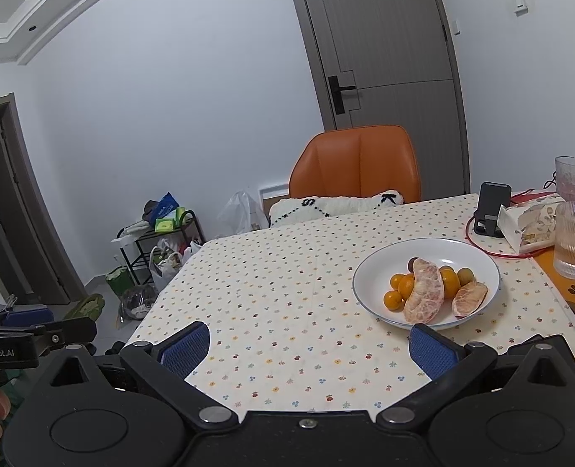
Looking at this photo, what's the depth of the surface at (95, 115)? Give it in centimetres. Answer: I'd say 195.0 cm.
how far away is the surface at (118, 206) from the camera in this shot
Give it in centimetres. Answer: 225.0 cm from the camera.
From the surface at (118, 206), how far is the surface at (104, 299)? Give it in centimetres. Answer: That's roughly 82.6 cm.
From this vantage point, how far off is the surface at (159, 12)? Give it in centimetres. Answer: I'd estimate 159.3 cm.
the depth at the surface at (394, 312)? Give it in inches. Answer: Roughly 15.2 in.
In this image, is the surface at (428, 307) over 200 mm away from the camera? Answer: yes
